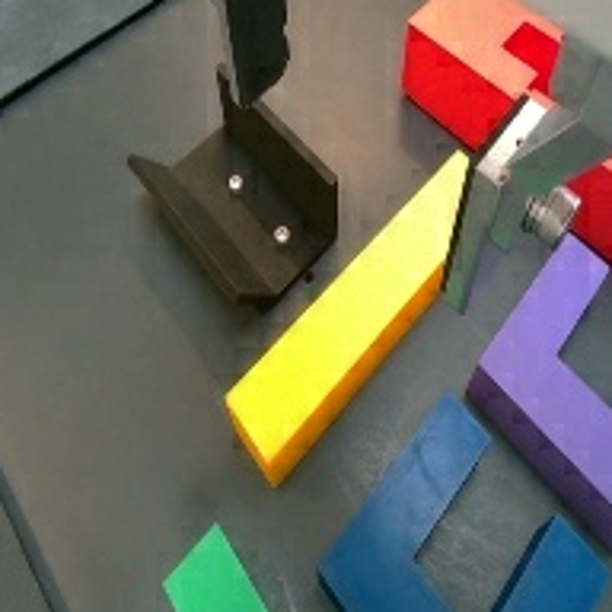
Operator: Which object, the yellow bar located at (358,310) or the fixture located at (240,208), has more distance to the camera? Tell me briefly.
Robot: The fixture is farther.
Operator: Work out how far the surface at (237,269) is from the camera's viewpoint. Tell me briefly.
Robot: 12.5 inches or so.
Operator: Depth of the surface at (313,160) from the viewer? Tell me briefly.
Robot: About 12.4 inches.
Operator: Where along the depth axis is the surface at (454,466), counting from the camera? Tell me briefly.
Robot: The depth is 10.1 inches.
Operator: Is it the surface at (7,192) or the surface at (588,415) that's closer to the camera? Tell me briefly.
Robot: The surface at (588,415) is nearer.
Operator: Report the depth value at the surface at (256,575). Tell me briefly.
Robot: 9.4 inches, roughly.
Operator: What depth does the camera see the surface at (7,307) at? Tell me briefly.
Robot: Its depth is about 13.4 inches.
